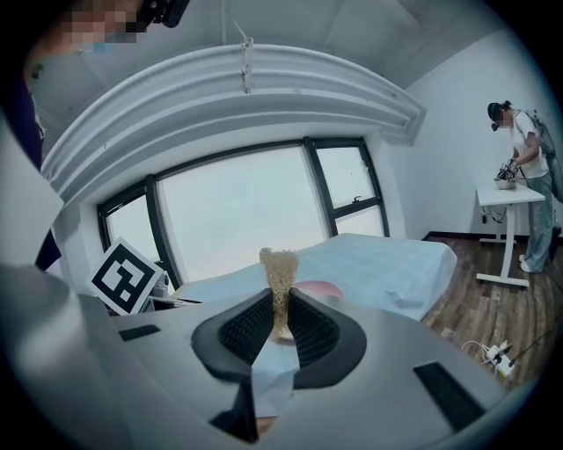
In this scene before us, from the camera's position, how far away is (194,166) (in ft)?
3.675

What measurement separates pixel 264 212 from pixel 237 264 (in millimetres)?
580

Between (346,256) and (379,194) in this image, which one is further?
(379,194)

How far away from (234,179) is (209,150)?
0.362m

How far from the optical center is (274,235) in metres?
1.332

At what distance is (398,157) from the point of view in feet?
4.395

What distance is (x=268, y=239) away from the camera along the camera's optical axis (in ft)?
4.331

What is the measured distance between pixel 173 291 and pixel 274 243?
43.85 inches

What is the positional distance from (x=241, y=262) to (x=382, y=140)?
7.249 feet

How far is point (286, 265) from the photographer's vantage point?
11.3 centimetres

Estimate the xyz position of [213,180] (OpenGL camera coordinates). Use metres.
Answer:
(-0.663, 0.422, -1.185)

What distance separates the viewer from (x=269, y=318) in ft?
0.319

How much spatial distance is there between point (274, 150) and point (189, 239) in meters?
1.259

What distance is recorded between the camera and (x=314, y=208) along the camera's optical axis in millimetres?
1439

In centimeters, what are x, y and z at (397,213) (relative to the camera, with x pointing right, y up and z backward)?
(150.4, 13.5, -139.0)

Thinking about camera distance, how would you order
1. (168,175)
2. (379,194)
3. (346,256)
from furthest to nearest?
1. (379,194)
2. (168,175)
3. (346,256)

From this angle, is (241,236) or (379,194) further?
(379,194)

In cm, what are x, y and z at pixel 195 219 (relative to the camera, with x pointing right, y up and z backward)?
(-82.1, 4.1, -114.9)

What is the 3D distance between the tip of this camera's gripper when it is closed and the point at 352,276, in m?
0.474

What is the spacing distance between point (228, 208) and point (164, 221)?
66.4cm

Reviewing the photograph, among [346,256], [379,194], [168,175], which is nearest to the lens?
[346,256]

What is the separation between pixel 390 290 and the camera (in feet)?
0.991

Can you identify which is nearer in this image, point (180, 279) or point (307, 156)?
point (180, 279)

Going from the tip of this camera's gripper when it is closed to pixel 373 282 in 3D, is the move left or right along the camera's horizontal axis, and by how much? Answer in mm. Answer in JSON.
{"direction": "right", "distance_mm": 319}

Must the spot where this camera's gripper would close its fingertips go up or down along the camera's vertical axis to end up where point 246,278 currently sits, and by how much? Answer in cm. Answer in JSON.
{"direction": "down", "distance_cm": 27.0}

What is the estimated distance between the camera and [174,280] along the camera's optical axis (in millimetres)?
992

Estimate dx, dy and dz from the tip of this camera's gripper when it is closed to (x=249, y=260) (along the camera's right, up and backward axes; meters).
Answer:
(-0.307, -0.317, -1.168)
